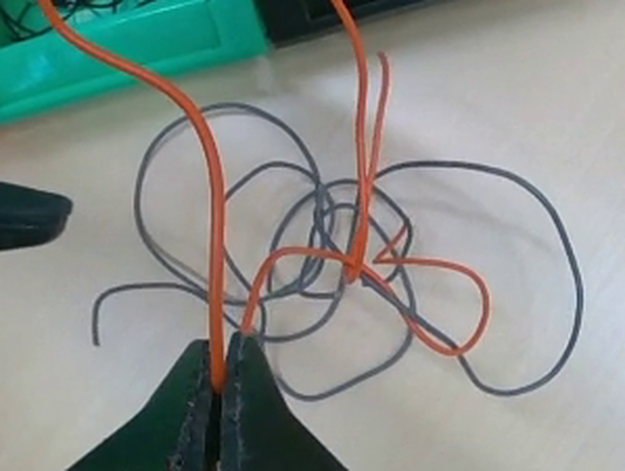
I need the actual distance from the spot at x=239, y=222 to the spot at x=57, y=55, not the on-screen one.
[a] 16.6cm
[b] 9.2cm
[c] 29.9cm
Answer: b
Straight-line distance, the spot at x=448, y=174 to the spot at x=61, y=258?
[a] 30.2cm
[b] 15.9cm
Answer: b
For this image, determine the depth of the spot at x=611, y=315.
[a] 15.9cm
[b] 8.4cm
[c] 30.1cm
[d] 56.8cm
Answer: c
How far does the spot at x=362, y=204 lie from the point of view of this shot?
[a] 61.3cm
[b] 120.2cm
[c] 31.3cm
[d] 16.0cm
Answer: c
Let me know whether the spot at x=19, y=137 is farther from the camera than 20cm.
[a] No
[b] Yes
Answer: b
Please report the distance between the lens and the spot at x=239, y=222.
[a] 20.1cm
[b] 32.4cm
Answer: b
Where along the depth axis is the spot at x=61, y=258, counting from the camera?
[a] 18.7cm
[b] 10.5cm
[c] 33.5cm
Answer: c
